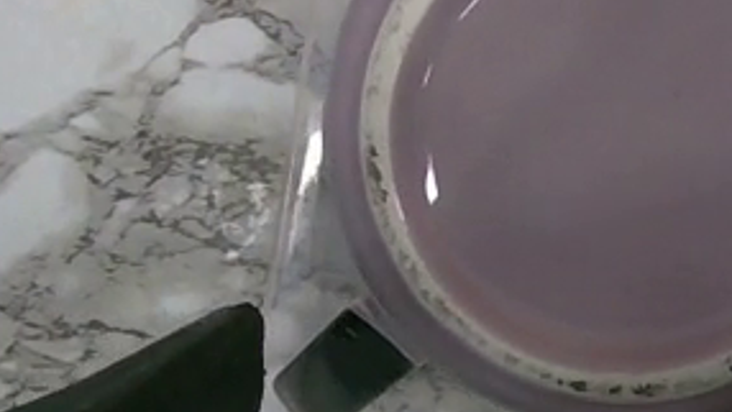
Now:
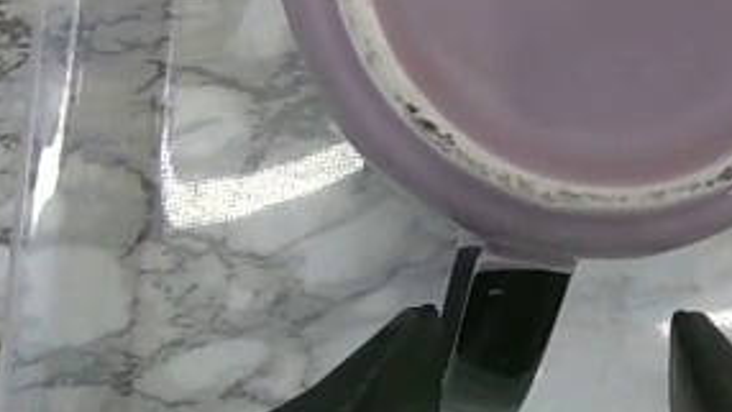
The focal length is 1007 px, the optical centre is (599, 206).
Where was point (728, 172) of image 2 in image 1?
moved
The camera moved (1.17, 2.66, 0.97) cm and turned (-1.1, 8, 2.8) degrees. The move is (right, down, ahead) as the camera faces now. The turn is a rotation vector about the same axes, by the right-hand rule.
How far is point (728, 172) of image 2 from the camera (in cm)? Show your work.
Match in image 1: it moved, so can't triangulate
Estimated depth: about 12.1 cm
